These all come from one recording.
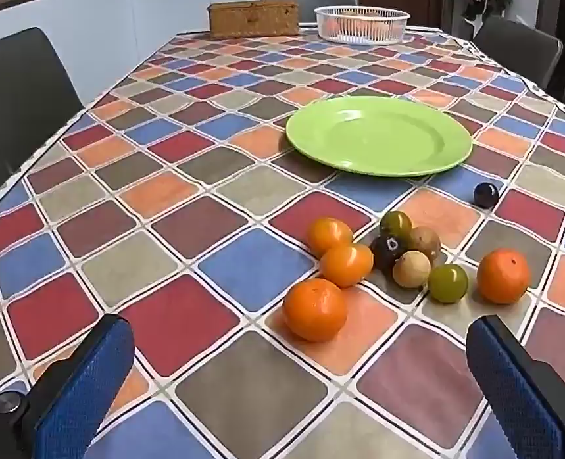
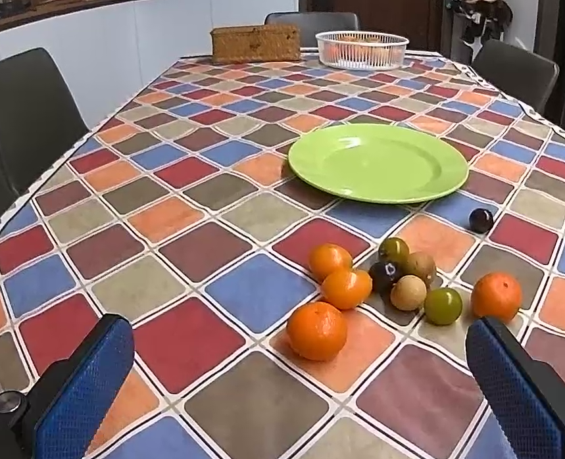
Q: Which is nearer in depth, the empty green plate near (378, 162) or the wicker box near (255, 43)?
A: The empty green plate is closer to the camera.
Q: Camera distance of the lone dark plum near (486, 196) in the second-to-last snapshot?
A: Looks like 346 mm.
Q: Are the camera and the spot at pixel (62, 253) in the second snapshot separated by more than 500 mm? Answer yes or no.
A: No
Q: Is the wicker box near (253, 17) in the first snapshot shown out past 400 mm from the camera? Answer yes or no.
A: Yes
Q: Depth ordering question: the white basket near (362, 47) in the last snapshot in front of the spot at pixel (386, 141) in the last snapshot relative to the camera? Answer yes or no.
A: No
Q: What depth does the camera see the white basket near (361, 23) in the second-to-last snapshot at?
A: Somewhere near 923 mm.
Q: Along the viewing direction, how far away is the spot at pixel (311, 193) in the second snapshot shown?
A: Estimated at 450 mm.
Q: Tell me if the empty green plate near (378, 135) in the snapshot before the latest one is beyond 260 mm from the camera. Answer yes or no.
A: Yes
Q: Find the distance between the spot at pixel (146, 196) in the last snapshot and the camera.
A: Its depth is about 457 mm.
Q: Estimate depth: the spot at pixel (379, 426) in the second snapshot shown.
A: The spot at pixel (379, 426) in the second snapshot shown sits about 217 mm away.
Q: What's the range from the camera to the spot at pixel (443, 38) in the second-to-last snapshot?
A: 1044 mm from the camera.
